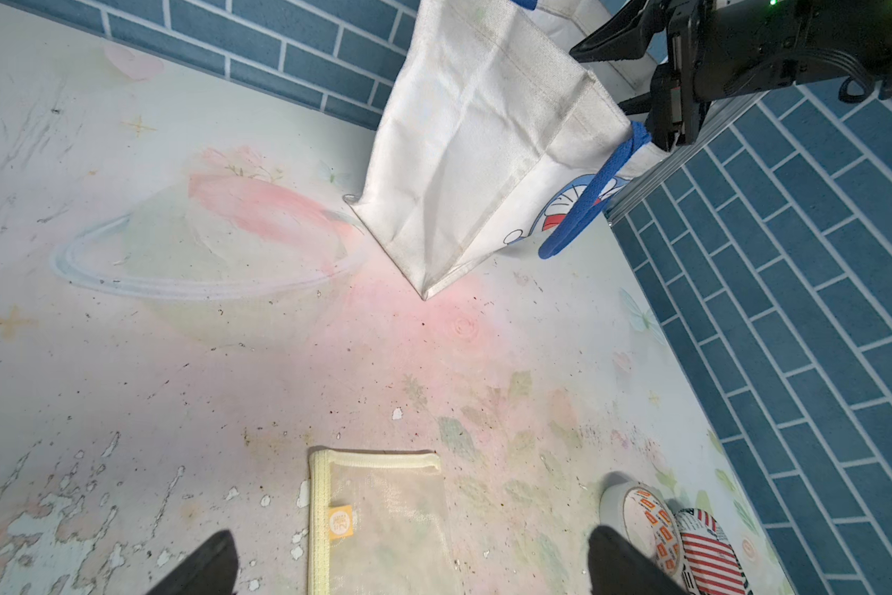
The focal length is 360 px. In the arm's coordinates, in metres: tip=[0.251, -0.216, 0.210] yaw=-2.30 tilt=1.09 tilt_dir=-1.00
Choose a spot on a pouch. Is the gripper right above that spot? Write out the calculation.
Pouch: pixel (383, 541)
Spot straight below the gripper: (277, 555)
Gap right in the image ≈ 0.078 m
Gap up in the image ≈ 0.008 m
Image right, in the arm's axes = (cos(yaw), sin(yaw)) = (cos(-2.30), sin(-2.30)) = (-0.666, -0.746)
Image up, in the arm's axes = (-sin(yaw), cos(yaw)) = (0.746, -0.666)
Move = gap right × image right + gap up × image up = 0.078 × (-0.666, -0.746) + 0.008 × (0.746, -0.666) = (-0.046, -0.064) m
Goal = tip + move = (0.251, -0.216) + (-0.046, -0.064) = (0.205, -0.280) m
Length of the move = √((-0.046)² + (-0.064)²) = 0.079 m
Lined up (within 0.02 m)? 0.079 ≥ 0.02, so no
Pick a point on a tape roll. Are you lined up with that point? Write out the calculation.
Tape roll: pixel (610, 502)
Spot straight below the gripper: (277, 555)
Gap right in the image ≈ 0.338 m
Gap up in the image ≈ 0.048 m
Image right, in the arm's axes = (cos(yaw), sin(yaw)) = (cos(-2.30), sin(-2.30)) = (-0.666, -0.746)
Image up, in the arm's axes = (-sin(yaw), cos(yaw)) = (0.746, -0.666)
Move = gap right × image right + gap up × image up = 0.338 × (-0.666, -0.746) + 0.048 × (0.746, -0.666) = (-0.189, -0.284) m
Goal = tip + move = (0.251, -0.216) + (-0.189, -0.284) = (0.062, -0.500) m
Length of the move = √((-0.189)² + (-0.284)²) = 0.341 m
Lined up (within 0.02 m)? 0.341 ≥ 0.02, so no
